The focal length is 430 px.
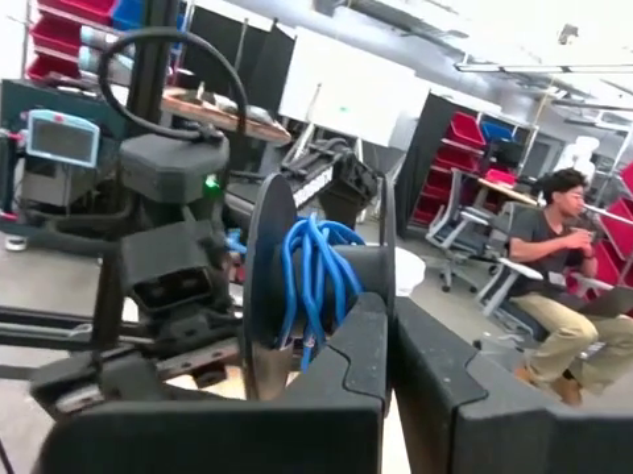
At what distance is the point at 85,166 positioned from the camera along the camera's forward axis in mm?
2226

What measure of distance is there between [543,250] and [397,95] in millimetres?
3365

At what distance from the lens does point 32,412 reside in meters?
1.473

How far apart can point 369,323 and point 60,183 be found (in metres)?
2.696

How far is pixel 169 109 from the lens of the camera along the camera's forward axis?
2273 millimetres

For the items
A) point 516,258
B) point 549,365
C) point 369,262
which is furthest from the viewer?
point 516,258

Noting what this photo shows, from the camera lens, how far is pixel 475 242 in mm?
3731

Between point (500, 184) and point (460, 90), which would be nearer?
point (500, 184)

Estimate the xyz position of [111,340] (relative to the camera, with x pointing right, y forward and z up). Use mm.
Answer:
(-322, 694, -164)

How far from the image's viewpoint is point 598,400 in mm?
2518

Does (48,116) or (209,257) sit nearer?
(209,257)

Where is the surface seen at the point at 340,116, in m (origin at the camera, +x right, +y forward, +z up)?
(0.302, 5.051, 1.431)

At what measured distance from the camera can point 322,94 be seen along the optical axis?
4.908 metres

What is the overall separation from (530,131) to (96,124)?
463.6cm

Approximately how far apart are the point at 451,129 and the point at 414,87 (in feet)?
2.551

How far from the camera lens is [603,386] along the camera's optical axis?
7.080 feet

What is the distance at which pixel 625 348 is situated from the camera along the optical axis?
2.025 meters
